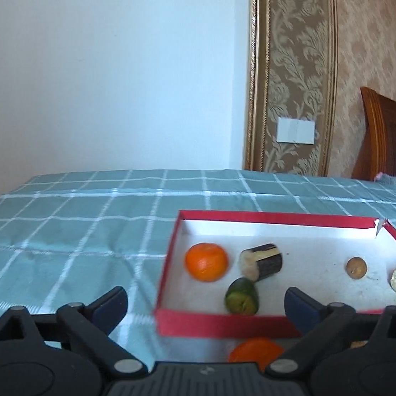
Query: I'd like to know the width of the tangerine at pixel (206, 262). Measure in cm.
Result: It's about 4.5cm across.
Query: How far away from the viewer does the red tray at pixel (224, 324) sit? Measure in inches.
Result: About 7.6in from the camera.
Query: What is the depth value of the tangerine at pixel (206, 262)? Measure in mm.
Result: Approximately 260mm.
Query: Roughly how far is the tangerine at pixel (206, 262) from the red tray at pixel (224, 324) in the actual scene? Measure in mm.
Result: They're about 79mm apart.
